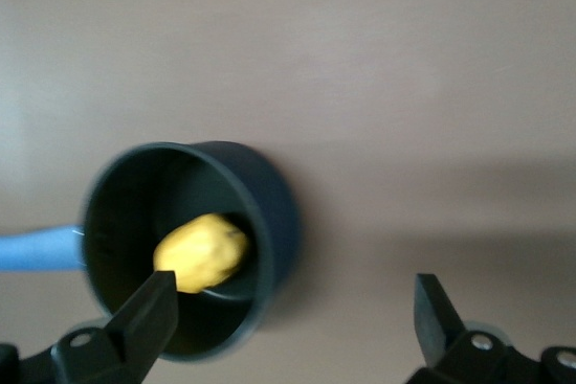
Query: Still short of the pot at [268, 227] after the jaws advance 8 inches straight ahead? Return JSON.
Result: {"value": false}
